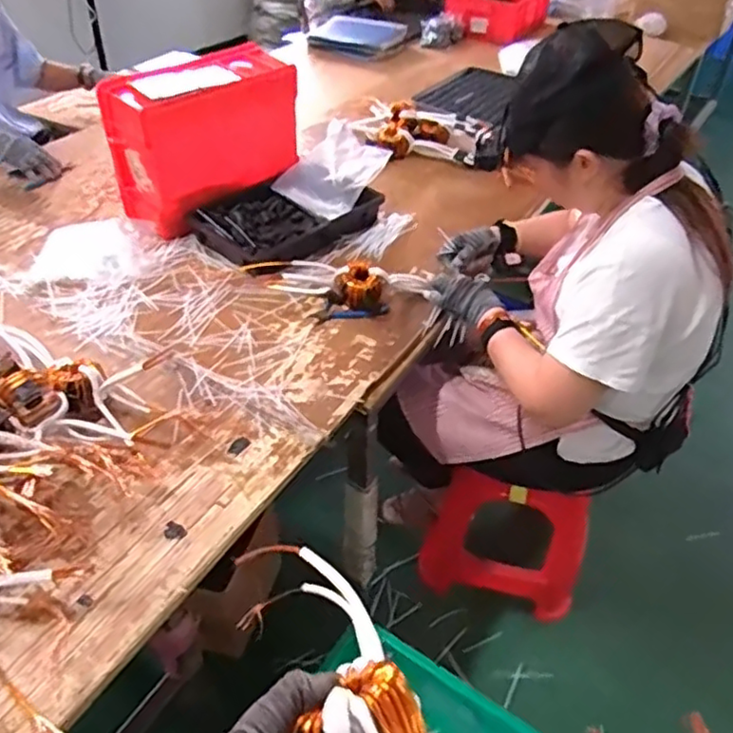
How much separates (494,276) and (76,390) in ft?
2.60

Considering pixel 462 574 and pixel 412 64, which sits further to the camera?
pixel 412 64

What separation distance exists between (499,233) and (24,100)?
57.73 inches

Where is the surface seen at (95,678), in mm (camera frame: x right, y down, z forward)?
(-299, 344, 720)

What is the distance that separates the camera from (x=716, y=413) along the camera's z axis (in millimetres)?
1941

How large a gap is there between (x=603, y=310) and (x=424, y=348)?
1.133 feet

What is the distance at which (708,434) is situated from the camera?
186.5cm

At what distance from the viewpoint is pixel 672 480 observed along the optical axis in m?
1.75

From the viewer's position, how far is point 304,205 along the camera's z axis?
142.2cm

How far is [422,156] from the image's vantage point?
1.67 m

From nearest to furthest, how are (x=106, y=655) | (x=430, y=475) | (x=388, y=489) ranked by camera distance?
(x=106, y=655), (x=430, y=475), (x=388, y=489)

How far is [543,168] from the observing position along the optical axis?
0.94 meters

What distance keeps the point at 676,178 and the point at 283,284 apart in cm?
70.1

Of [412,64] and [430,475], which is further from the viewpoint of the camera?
[412,64]

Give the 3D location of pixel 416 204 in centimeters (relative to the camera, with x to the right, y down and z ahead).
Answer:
(11.7, -38.2, 150.3)

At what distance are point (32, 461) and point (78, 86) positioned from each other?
1556mm

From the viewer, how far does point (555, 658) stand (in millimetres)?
1439

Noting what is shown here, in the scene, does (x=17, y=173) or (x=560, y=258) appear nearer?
(x=560, y=258)

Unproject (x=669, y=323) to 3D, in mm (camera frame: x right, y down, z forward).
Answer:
(436, -62, 914)

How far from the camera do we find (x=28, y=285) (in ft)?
4.02

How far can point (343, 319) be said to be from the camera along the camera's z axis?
3.895ft

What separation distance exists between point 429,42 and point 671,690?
2131 mm

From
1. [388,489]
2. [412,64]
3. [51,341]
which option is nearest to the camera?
[51,341]
